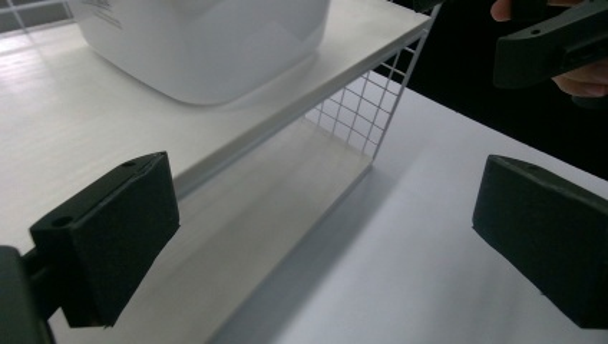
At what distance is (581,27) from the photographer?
0.110 m

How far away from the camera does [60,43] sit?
180mm

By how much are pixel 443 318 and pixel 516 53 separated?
26.8 cm

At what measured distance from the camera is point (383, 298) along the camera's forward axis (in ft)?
1.005

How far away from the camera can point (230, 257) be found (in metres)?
0.298

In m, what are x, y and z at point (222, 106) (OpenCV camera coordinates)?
(-0.041, -0.033, 0.157)

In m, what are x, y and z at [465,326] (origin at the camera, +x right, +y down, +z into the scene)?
(0.156, 0.149, 0.298)

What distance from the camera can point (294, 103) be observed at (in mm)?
169

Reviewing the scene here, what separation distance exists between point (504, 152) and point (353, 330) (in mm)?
386

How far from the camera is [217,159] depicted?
0.455 ft

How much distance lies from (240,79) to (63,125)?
8.1 cm

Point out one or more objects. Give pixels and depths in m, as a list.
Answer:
- container (208, 43): 0.133 m

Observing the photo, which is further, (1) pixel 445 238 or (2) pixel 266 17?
(1) pixel 445 238

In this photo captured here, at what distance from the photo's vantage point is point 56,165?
0.121 metres

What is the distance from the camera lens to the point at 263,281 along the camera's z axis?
29.0cm

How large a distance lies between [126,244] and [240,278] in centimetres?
23.5

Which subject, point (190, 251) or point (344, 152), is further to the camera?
point (344, 152)

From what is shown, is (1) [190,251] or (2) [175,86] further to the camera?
(1) [190,251]
